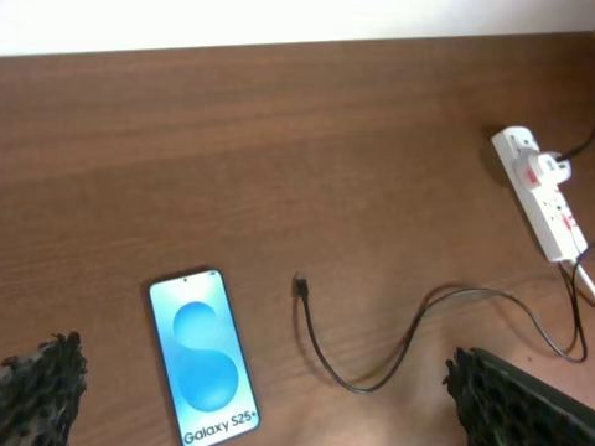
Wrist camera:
[INFO] the point at (315,207) depth (from camera): 48.8 cm
[INFO] the point at (527,320) distance from lens: 54.5 cm
[INFO] d(the point at (547,347), the point at (466,248)): 16.5 cm
